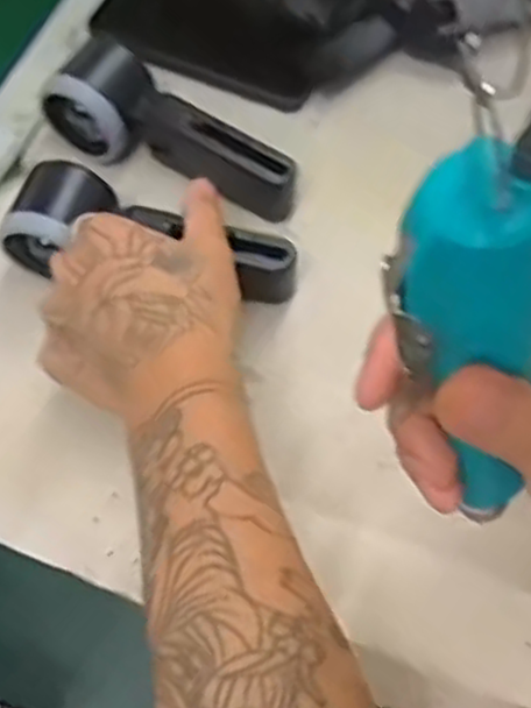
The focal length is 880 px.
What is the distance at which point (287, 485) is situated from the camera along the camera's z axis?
46.0cm

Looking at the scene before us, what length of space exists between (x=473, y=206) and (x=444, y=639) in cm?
28.7

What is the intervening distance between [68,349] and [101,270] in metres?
0.042

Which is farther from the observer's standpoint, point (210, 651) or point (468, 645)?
point (468, 645)

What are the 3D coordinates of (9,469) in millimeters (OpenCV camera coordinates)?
(-142, 65, 488)

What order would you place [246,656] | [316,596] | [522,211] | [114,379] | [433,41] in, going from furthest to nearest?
[433,41] → [114,379] → [316,596] → [246,656] → [522,211]

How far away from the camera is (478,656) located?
0.425m

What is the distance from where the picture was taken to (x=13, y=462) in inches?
19.29

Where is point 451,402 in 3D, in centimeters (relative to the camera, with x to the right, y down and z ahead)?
(5.0, 1.3, 23.4)

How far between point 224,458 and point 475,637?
174 millimetres

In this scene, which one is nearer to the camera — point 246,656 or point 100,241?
point 246,656

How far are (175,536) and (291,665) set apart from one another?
0.070 meters

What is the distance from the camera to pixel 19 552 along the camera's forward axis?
1.518ft

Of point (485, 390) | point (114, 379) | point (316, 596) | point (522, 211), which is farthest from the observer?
point (114, 379)

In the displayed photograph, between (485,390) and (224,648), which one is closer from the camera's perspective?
(485,390)

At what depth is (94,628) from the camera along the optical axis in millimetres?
451

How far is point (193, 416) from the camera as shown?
368 millimetres

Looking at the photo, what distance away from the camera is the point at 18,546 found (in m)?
0.464

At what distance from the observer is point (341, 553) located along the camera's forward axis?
1.462ft

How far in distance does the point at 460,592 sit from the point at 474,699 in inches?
2.06

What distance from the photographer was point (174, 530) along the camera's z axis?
332 millimetres

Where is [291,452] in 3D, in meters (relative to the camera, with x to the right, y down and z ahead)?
(0.014, 0.053, 0.473)

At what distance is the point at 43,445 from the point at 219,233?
0.156 metres
